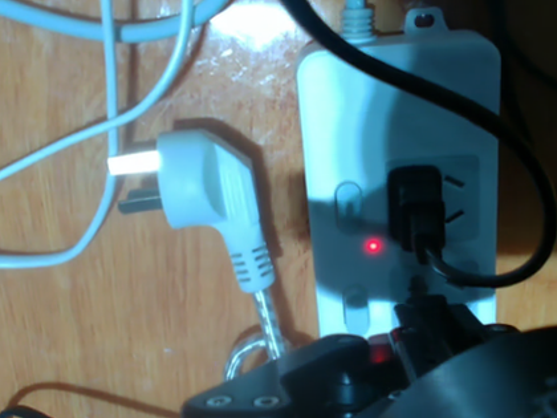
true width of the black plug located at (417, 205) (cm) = 2.0
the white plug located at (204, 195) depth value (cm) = 21.3
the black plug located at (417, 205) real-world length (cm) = 3.4
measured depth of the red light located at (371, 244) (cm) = 22.3
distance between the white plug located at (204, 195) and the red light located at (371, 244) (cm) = 6.4
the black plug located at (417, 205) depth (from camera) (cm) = 20.5
